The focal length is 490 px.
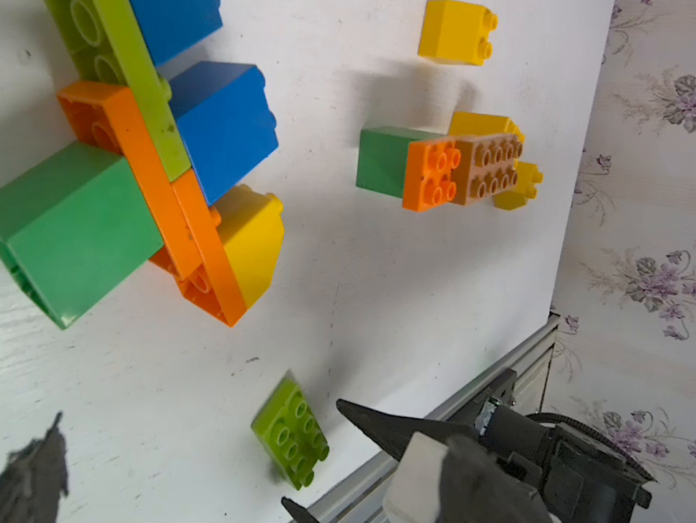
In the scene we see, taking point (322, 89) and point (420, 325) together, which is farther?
point (420, 325)

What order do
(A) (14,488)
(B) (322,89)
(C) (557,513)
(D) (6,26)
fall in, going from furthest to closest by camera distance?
(C) (557,513), (B) (322,89), (D) (6,26), (A) (14,488)

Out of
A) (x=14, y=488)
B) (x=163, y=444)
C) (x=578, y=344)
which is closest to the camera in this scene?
(x=14, y=488)

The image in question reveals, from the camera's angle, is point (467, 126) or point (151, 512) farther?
point (467, 126)

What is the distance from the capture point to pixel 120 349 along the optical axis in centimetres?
18.5

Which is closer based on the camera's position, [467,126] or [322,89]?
[322,89]

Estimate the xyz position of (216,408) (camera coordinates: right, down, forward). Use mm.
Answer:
(-65, 66, 241)

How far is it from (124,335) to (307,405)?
0.478 feet

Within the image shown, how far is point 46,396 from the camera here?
16.4 cm

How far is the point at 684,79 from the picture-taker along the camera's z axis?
0.729 meters

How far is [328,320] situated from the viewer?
305mm

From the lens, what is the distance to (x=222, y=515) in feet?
0.883

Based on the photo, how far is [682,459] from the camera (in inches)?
32.13

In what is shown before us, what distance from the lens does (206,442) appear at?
243 millimetres

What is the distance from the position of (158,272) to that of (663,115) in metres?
0.773

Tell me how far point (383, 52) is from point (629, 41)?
0.628m

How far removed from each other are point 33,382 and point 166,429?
2.82 inches

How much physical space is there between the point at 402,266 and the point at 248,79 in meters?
0.227

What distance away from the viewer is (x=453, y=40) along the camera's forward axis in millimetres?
302

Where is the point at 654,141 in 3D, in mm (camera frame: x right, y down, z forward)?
(414, -162, 760)

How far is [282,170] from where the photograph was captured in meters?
0.234

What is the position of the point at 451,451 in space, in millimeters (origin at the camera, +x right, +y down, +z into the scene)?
(18, 32, 102)

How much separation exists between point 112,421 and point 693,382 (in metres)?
0.815
